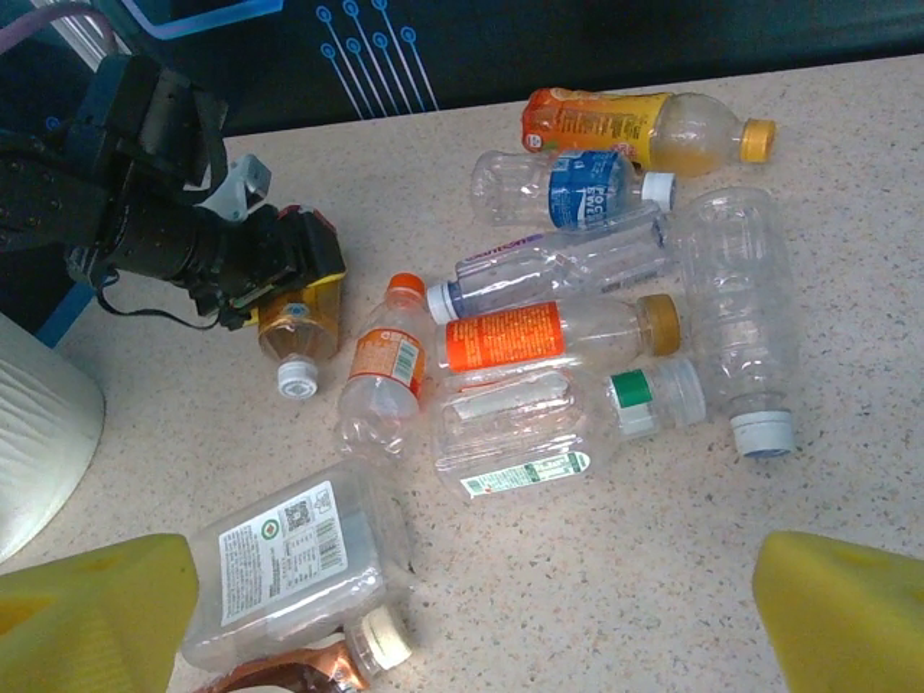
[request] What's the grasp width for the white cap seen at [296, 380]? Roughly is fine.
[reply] 30 mm
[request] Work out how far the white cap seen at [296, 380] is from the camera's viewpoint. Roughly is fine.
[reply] 442 mm
